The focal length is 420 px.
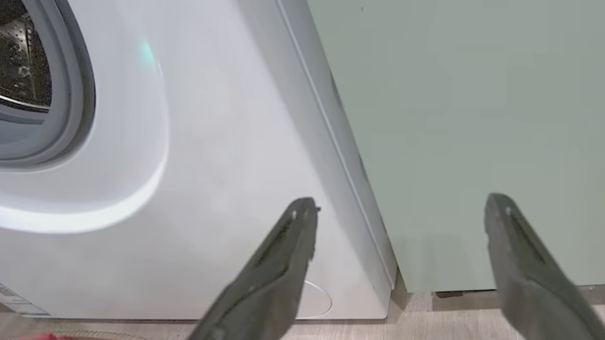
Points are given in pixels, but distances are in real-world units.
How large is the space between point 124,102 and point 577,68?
1.108 feet

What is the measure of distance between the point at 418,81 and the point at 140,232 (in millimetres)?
337

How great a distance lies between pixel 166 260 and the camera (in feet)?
1.643

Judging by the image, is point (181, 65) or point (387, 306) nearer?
point (181, 65)

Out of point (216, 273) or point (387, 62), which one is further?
point (216, 273)

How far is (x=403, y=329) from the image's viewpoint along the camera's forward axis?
516mm

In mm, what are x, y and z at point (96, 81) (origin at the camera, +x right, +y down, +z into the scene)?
(-158, -70, 356)

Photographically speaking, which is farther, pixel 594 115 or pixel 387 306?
pixel 387 306

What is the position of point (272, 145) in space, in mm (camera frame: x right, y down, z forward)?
(-22, -19, 328)

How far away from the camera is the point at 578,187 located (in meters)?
0.289

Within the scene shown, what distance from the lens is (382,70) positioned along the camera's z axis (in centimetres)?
26.2

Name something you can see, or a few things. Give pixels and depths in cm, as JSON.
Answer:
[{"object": "washing machine", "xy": [195, 117], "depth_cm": 32.6}]

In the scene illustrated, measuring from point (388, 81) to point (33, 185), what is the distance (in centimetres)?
40.8

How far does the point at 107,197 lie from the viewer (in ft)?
1.533

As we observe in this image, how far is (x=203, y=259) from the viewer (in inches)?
18.95

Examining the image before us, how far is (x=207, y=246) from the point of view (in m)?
0.461

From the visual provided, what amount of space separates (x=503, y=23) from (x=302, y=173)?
0.192 m

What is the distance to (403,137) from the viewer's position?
0.975 feet
